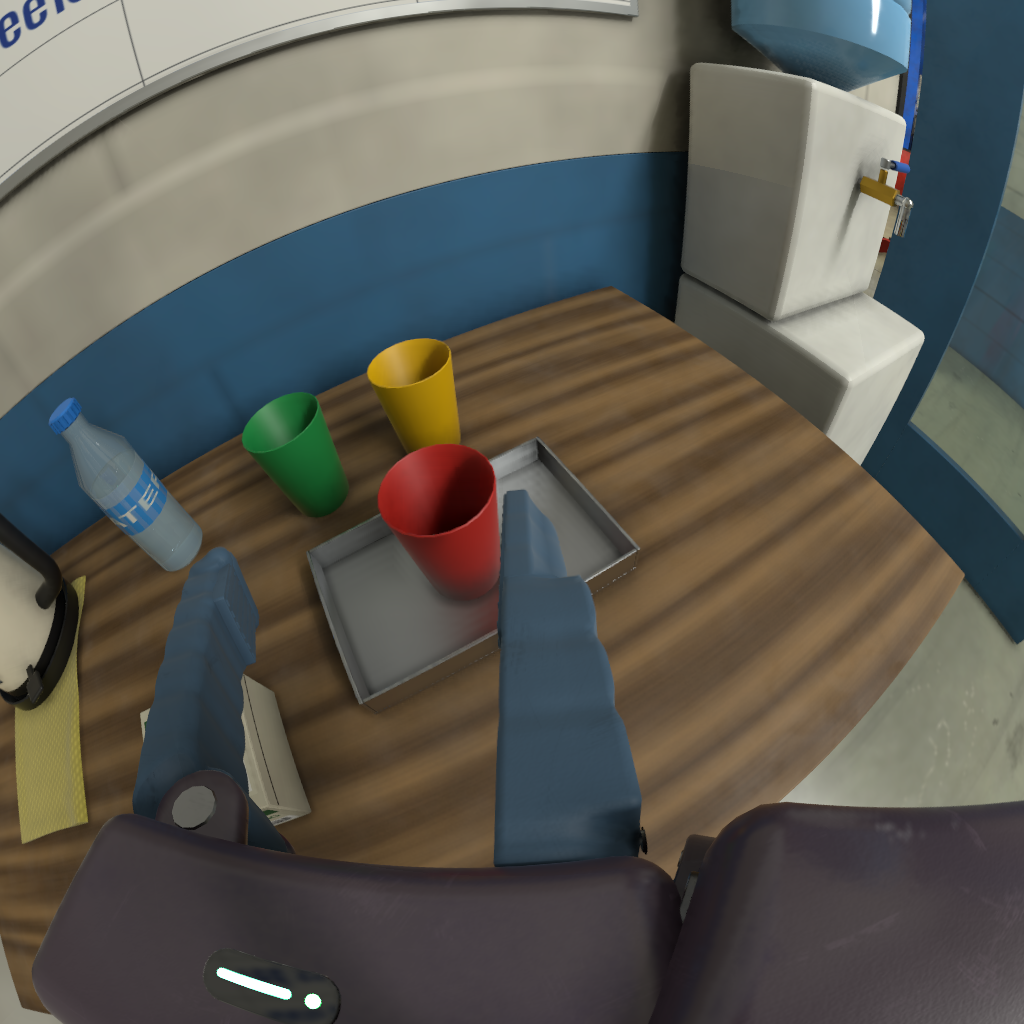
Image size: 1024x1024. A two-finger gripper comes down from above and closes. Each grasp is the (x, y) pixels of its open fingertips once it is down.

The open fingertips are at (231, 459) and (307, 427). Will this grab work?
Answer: No

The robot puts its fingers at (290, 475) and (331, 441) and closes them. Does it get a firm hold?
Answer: No

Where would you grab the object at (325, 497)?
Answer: [[266, 487], [341, 429]]

